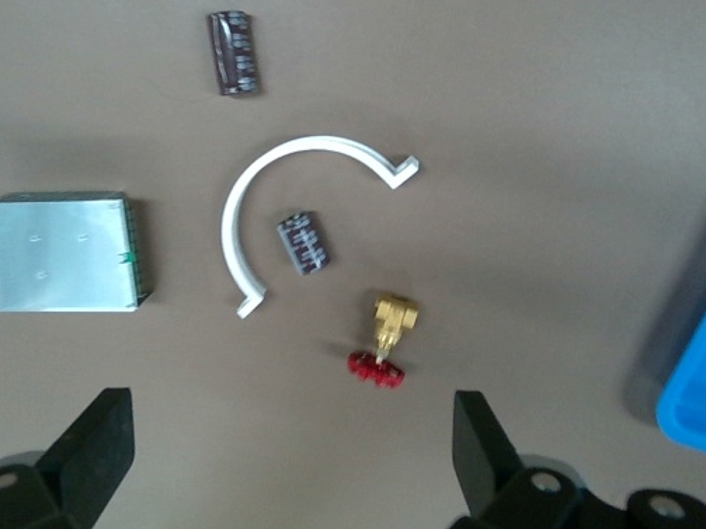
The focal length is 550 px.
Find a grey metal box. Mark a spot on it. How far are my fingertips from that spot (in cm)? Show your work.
Where the fingertips would meet: at (293, 419), depth ~ 16.4 cm
Grey metal box: at (56, 249), depth ~ 45.3 cm
Forward = object depth - fingertip depth = 45.3 - 16.4 = 28.9 cm
Right of the fingertips ~ -21.6 cm
Down from the fingertips ~ -3.3 cm
Straight-line distance = sqrt(forward**2 + right**2 + down**2) = sqrt(28.9**2 + (-21.6)**2 + (-3.3)**2) = 36.2 cm
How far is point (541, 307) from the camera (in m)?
0.478
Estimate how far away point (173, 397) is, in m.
0.528
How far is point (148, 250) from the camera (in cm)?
48.8
